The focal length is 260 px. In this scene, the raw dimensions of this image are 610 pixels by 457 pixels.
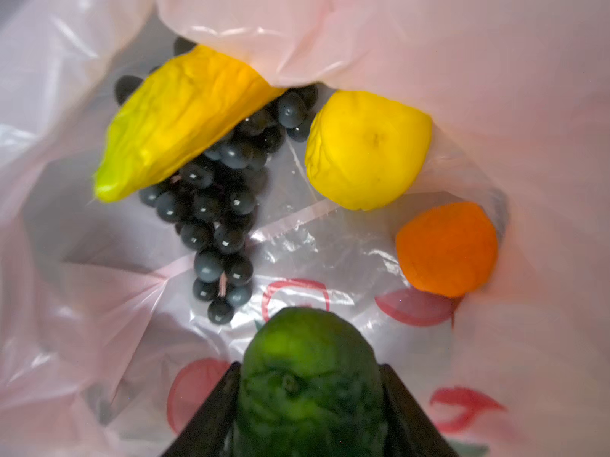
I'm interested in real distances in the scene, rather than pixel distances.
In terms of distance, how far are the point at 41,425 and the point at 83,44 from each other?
0.508 feet

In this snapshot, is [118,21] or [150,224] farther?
[150,224]

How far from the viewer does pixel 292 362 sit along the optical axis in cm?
7.1

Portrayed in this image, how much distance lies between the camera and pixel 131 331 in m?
0.190

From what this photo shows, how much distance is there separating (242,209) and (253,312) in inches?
2.98

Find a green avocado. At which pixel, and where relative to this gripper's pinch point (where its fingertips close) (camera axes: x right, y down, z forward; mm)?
(306,336), offset (-2, -21, -20)

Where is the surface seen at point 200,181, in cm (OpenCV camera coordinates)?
(-6.0, -2.5, 14.9)

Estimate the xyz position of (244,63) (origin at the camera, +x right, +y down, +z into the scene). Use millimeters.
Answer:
(-22, -57, 95)

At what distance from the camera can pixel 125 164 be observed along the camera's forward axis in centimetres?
8.4

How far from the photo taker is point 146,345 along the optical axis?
0.197 meters

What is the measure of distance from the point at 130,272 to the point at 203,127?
5.99 inches

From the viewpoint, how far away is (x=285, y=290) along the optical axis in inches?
7.43

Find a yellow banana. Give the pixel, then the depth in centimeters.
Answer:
(184, 119), 8.7 centimeters

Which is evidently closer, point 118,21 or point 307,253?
point 118,21

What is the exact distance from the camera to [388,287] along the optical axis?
7.18 inches

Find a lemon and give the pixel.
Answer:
[367, 145]

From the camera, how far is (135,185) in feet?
0.286

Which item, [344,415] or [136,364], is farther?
[136,364]

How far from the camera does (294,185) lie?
185mm

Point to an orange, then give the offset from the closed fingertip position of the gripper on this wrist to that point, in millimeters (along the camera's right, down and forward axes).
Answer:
(447, 250), offset (77, -39, 44)

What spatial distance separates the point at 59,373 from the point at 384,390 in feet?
0.520
